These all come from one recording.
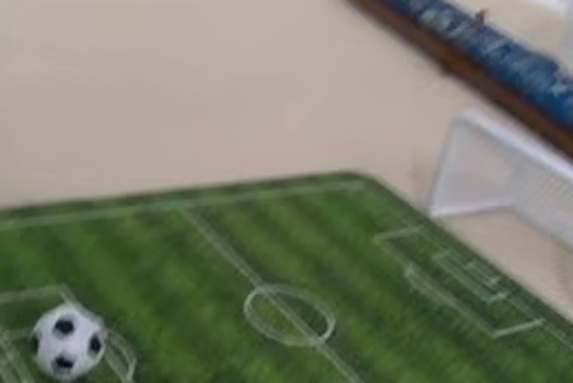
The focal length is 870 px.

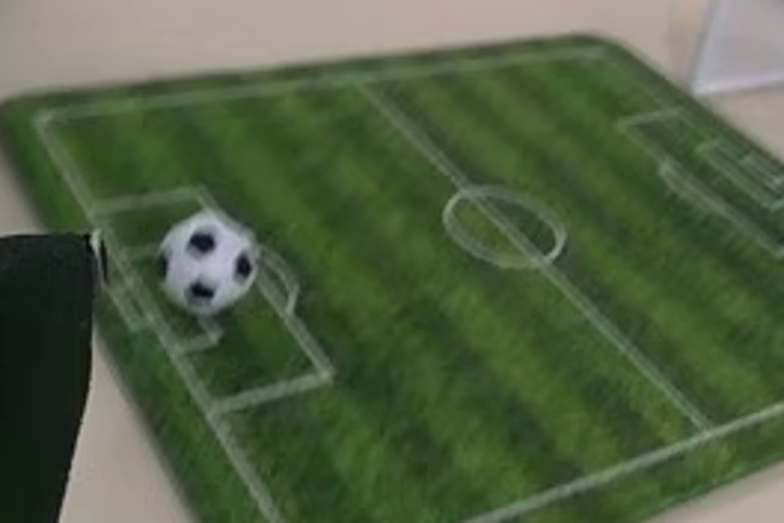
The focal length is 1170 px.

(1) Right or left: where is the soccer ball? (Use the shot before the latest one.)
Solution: left
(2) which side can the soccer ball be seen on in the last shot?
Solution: left
